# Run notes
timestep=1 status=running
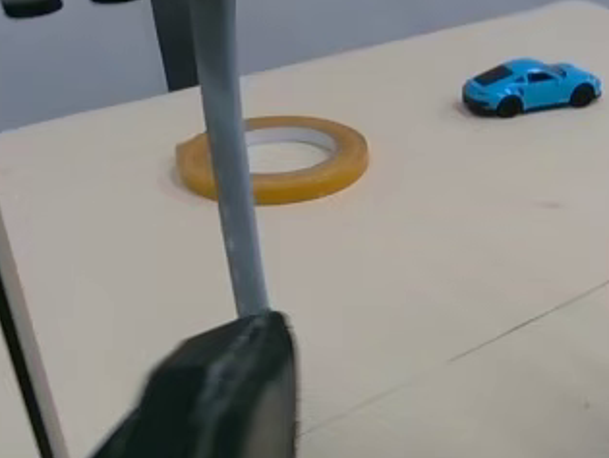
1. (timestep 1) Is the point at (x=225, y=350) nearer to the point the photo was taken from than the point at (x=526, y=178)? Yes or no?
yes
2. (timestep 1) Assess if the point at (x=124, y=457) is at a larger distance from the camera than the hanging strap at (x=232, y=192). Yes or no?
no
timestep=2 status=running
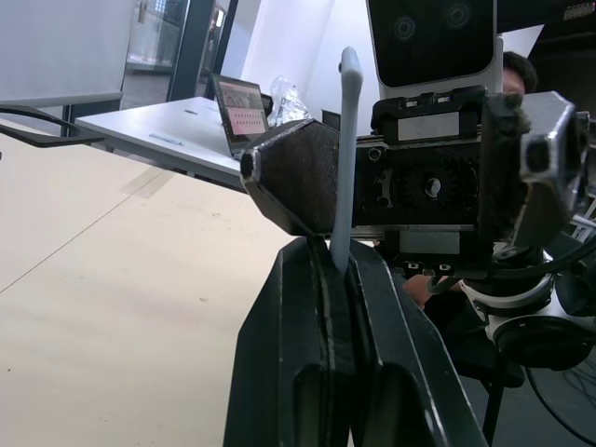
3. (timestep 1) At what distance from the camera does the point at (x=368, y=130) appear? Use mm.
524mm
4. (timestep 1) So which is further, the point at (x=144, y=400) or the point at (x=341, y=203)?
the point at (x=341, y=203)
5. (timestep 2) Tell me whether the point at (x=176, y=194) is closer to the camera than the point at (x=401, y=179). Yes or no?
no
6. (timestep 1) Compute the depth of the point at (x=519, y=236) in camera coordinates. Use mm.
374mm
